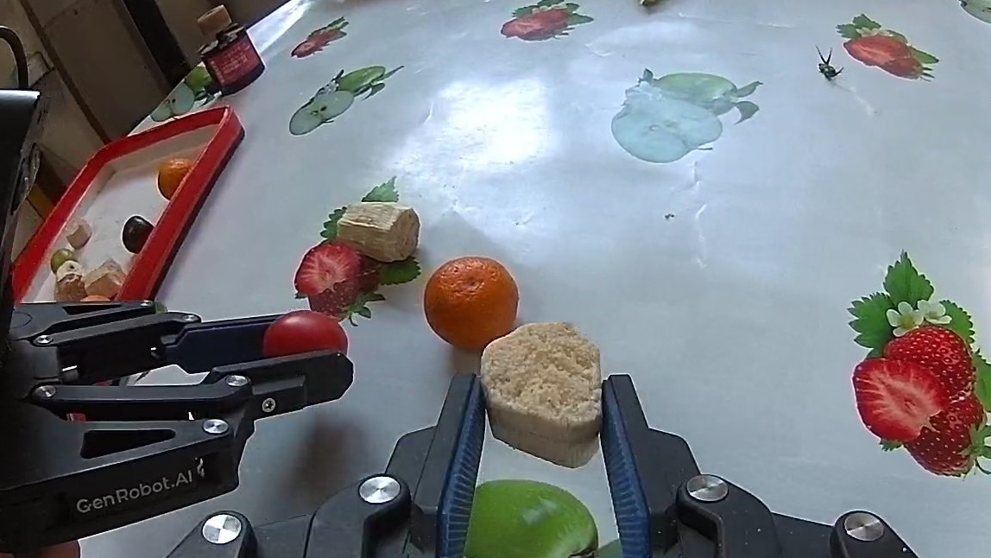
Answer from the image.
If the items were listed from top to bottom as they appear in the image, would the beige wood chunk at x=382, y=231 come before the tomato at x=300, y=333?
Yes
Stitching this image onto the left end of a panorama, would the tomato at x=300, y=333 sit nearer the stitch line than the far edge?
No
